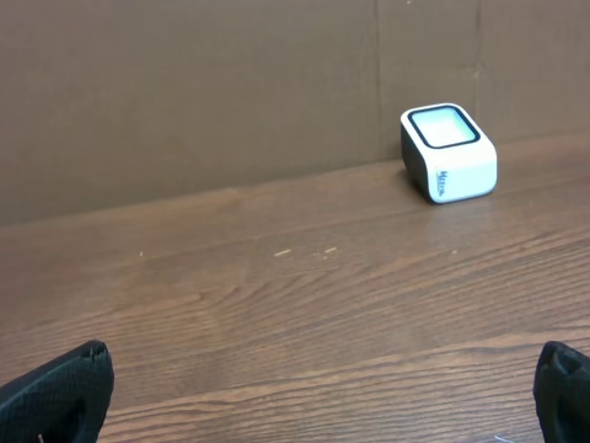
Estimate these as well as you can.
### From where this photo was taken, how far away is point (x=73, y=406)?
3.0 inches

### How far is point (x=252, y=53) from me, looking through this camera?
21.9 inches

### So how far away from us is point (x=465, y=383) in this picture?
10.6 inches

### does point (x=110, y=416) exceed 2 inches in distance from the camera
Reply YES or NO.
YES

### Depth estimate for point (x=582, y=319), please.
11.7 inches

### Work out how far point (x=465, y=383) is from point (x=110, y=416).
9.9 inches

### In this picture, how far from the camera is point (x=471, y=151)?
18.3 inches

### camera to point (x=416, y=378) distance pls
11.0 inches

